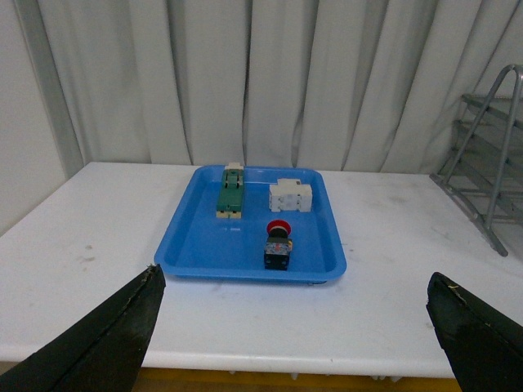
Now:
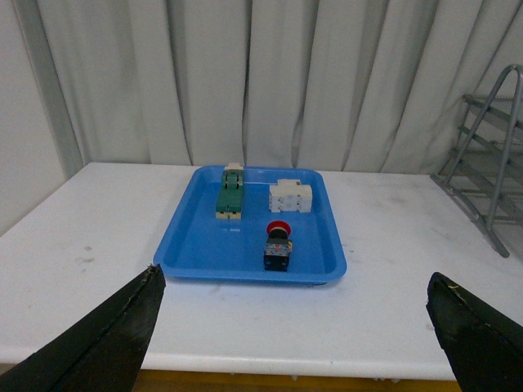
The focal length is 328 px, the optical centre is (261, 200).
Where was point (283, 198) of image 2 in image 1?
[284, 198]
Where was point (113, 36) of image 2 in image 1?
[114, 36]
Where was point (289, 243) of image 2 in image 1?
[289, 242]
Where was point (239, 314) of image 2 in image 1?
[240, 313]
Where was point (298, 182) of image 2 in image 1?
[298, 181]
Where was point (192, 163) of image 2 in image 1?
[192, 163]
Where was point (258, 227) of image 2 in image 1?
[259, 226]
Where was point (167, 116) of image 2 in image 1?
[167, 116]
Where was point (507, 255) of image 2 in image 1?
[505, 254]
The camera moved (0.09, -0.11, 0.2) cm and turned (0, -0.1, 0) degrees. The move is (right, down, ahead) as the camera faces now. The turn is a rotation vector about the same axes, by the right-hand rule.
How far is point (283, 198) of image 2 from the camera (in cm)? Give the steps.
In image 1: (284, 198)
Lens distortion: small
With the camera's turn undone = (284, 198) rotated by (0, 0.1, 0) degrees = (285, 198)
Parallax in x = 285 − 283 = 2 px, too small to triangulate
Depth ≈ 58.3 cm
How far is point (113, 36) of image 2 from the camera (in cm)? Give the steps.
In image 1: (114, 36)
Lens distortion: small
With the camera's turn undone = (114, 36) rotated by (0, 0.1, 0) degrees = (115, 36)
Parallax in x = 115 − 113 = 2 px, too small to triangulate
Depth ≈ 59.7 cm
